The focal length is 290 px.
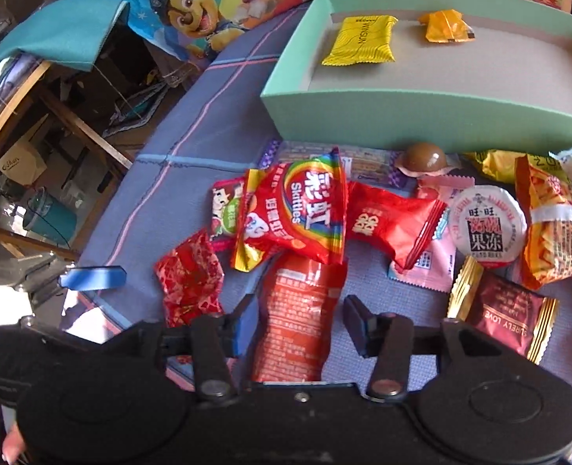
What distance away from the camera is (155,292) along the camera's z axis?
0.718 feet

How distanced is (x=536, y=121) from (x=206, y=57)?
19.89 inches

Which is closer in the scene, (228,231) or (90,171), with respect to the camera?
(228,231)

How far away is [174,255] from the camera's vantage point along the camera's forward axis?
205 mm

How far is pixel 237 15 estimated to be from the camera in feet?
1.216

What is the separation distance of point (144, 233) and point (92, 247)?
3.55 inches

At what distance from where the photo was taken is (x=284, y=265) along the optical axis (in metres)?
0.172

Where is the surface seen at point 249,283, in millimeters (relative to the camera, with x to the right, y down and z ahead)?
(-25, 35, 197)

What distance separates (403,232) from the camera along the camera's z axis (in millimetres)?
154

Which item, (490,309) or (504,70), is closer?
(490,309)

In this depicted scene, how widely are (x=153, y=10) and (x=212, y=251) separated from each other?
1.602ft

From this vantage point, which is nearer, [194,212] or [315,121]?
[315,121]

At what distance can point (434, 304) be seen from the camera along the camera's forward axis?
150 millimetres

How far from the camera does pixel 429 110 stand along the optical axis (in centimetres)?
15.6

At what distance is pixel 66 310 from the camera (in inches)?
9.85

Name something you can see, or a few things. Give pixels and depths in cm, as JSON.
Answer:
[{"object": "orange-red packet", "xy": [299, 319], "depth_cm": 15.6}, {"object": "yellow packet", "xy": [362, 39], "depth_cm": 24.3}, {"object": "green box", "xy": [368, 118], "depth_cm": 18.1}, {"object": "orange sweet", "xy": [446, 26], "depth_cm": 22.1}]

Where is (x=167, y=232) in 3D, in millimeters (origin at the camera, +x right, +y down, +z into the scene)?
(-105, 0, 243)

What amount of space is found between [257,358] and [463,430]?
0.427 ft
